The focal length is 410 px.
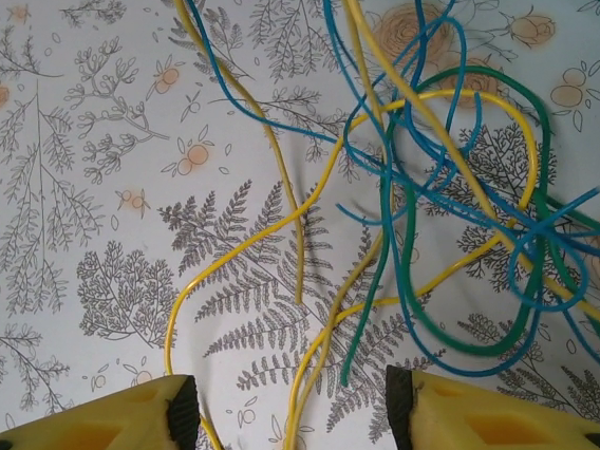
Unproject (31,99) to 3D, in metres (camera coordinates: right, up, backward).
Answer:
(-0.180, 0.084, -0.270)

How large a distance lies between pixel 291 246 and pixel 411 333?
0.068 m

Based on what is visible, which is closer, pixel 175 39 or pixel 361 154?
pixel 361 154

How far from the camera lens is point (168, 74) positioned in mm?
248

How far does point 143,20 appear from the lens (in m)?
0.264

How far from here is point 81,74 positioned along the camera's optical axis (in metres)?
0.265

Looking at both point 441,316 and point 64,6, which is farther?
point 64,6

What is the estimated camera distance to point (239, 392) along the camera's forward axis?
0.190 meters

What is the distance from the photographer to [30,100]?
27.0 cm

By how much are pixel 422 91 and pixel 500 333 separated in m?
0.120

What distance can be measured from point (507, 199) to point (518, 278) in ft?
0.116

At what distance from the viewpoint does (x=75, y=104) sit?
26.0cm

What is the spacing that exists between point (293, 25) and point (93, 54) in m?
0.135

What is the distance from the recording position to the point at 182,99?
9.49 inches

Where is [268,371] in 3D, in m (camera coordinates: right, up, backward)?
(-0.014, -0.068, -0.189)

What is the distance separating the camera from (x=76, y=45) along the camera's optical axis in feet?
0.896

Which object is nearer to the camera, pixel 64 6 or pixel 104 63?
pixel 104 63

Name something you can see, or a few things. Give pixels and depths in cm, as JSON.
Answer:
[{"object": "tabletop", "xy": [75, 193], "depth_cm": 24.2}]
